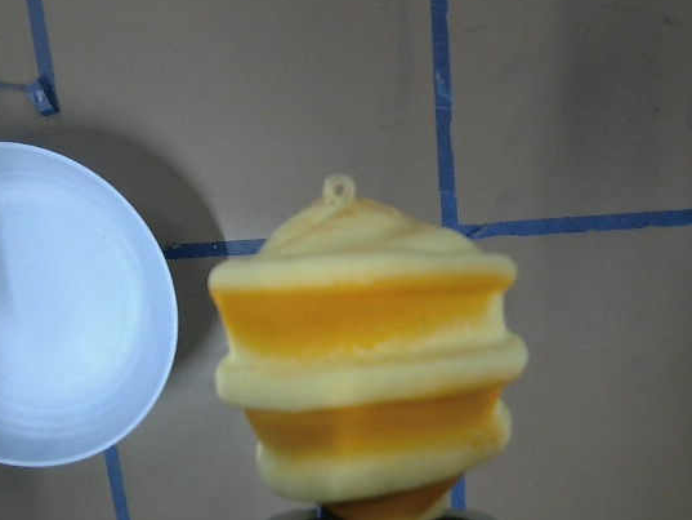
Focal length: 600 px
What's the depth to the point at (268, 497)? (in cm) 42.9
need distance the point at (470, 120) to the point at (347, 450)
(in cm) 29.6
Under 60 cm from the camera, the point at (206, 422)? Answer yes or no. yes
